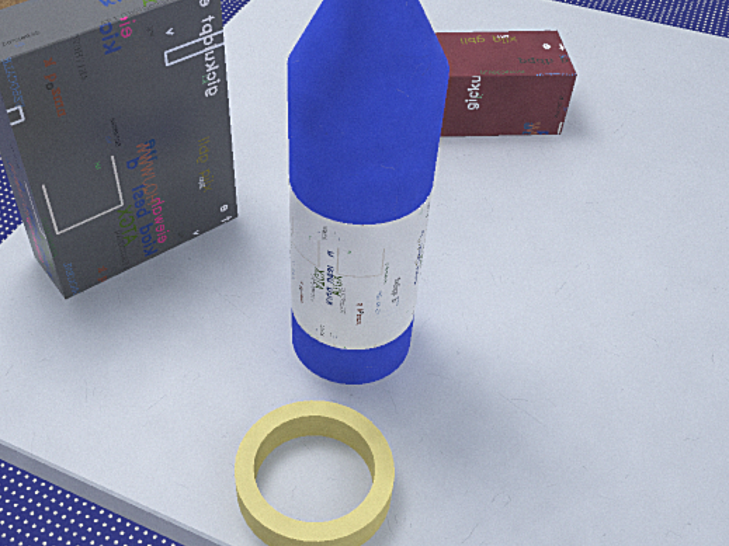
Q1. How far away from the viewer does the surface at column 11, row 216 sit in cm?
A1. 200.1 cm

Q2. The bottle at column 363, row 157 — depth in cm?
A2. 45.2 cm

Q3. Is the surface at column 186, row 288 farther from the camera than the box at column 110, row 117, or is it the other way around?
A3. The surface at column 186, row 288

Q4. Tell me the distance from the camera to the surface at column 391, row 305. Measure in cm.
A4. 54.8 cm

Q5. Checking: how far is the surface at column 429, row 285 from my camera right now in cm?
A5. 67.0 cm

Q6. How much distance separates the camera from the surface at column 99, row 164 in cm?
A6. 58.3 cm

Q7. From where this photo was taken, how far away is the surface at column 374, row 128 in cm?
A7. 43.9 cm

